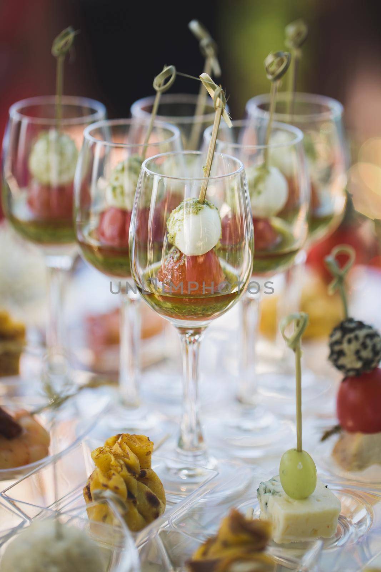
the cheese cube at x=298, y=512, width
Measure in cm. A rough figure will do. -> I'd estimate 3 cm.
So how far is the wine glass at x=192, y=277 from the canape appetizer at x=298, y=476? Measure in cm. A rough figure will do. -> Roughly 9 cm.
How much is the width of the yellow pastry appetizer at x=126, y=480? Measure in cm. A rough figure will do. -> Approximately 3 cm.
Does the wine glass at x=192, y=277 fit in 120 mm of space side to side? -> Yes
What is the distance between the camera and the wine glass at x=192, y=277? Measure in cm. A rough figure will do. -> I'd estimate 46 cm.
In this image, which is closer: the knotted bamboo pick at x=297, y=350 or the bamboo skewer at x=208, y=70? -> The knotted bamboo pick, I think.
